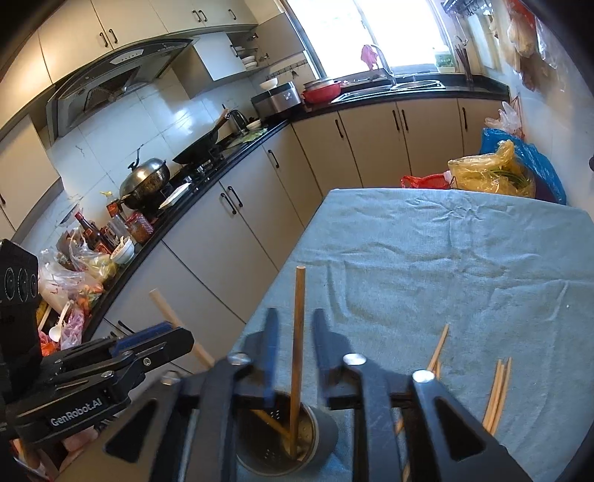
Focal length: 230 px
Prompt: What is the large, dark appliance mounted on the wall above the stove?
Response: It is a range hood.

Prompt: Could you estimate how far the point at 414,94 is from the camera? Answer in a sentence.
Response: Looking through the camera, the point at 414,94 is about 33.9 inches away.

Prompt: distance camera the spot at 464,267
Answer in a sentence.
Response: The distance between the lens and the spot at 464,267 is 10.5 inches.

Prompt: I want to know how far the point at 414,94 is from the point at 170,331. Reply in plain English.
Response: Straight-line distance, the point at 414,94 to the point at 170,331: 54.6 inches.

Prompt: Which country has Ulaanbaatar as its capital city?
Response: Ulaanbaatar is the capital city of Mongolia.

Prompt: Measured from the camera, is the point at 170,331 farther than the point at 475,220? Yes or no?
Response: No.

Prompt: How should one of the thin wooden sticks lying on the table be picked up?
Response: It should be grasped gently near its middle so that it remains balanced and does not snap.

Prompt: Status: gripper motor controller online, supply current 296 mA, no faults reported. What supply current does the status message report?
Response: The reported supply current is 296 mA.

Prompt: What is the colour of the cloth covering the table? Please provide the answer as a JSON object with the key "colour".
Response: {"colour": "blue"}

